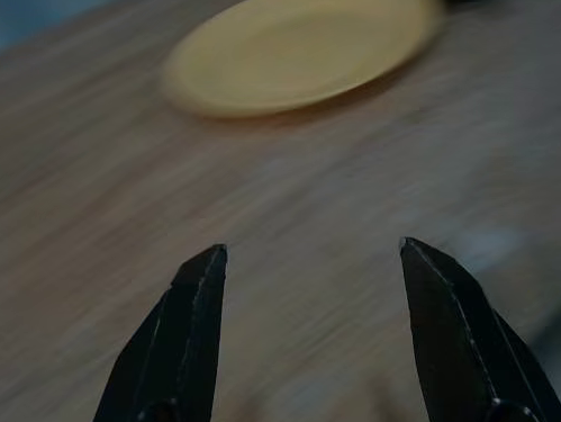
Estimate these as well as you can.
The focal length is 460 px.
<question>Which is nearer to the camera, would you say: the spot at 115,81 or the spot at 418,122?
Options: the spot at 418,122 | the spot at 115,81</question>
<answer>the spot at 418,122</answer>
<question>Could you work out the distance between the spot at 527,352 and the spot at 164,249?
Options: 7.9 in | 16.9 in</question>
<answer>7.9 in</answer>
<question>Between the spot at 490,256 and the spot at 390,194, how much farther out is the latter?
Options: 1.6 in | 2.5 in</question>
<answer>1.6 in</answer>
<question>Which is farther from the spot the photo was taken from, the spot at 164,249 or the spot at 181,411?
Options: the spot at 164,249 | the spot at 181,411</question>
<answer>the spot at 164,249</answer>
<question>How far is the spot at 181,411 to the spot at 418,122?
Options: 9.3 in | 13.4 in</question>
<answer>9.3 in</answer>
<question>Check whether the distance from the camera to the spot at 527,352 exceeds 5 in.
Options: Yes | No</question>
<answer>No</answer>
